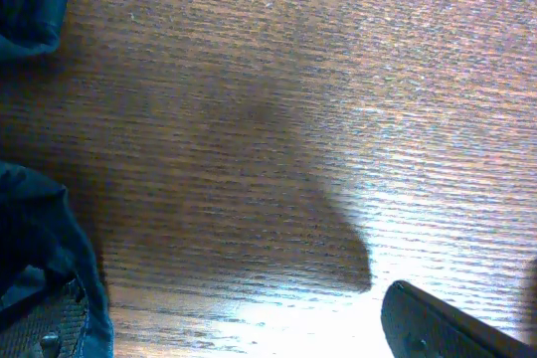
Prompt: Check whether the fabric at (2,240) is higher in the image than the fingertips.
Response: Yes.

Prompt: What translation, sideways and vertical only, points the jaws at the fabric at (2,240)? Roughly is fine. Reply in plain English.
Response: Jog 6 cm to the left and 2 cm up.

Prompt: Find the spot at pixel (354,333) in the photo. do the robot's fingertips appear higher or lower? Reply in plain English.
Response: The robot's fingertips are higher in the photo.

